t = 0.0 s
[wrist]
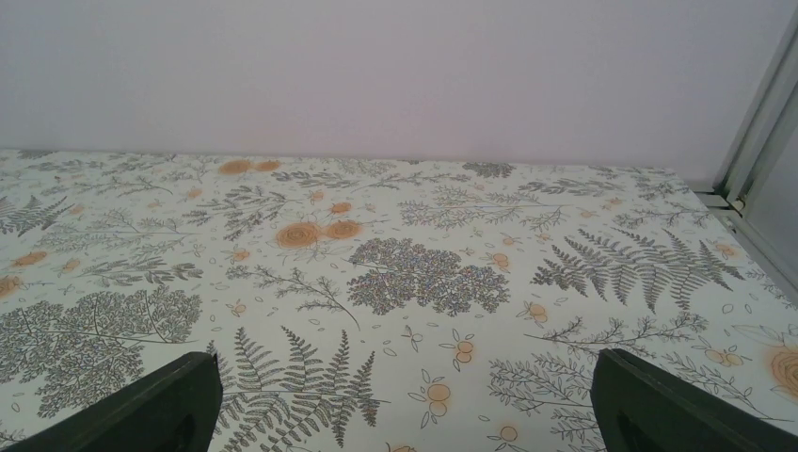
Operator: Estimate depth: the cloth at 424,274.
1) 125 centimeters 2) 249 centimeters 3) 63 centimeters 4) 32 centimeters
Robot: 4)
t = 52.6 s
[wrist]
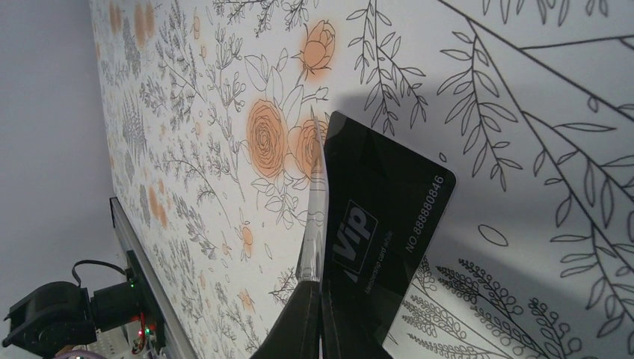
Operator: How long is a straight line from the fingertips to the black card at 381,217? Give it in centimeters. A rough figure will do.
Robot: 3 centimeters
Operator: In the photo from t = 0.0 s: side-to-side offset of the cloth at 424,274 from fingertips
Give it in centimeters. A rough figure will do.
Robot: right 1 centimeter
